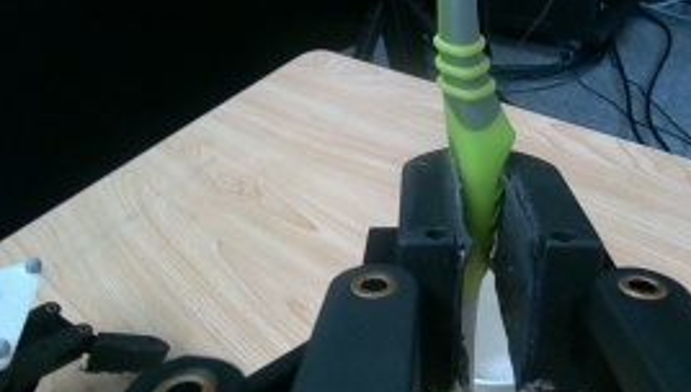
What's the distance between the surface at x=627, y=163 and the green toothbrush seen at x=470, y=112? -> approx. 13.5 inches
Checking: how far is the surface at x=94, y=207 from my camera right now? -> approx. 20.3 inches
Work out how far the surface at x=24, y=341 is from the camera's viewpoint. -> approx. 12.6 inches
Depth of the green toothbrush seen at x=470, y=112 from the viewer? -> approx. 3.6 inches
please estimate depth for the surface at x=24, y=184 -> approx. 38.0 inches
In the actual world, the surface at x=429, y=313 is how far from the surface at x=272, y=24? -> approx. 47.8 inches
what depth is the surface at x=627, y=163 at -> approx. 15.0 inches
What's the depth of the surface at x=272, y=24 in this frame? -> approx. 48.0 inches
